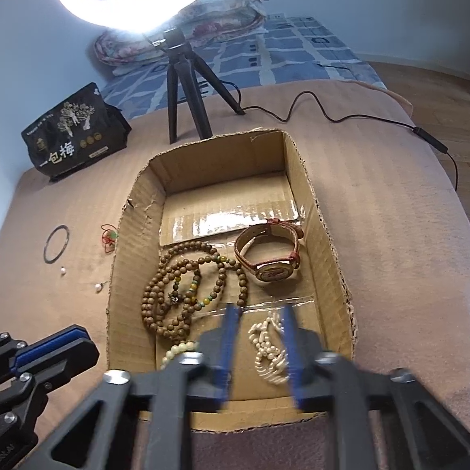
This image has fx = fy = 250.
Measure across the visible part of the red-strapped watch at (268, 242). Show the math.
Physical size: about 6.0 cm
Edges: (264, 281), (271, 218)
Size in the image = sqrt((271 - 264)^2 + (281 - 218)^2) = 63 px
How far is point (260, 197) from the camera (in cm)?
27.2
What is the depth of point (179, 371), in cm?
7.0
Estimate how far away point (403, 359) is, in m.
0.174
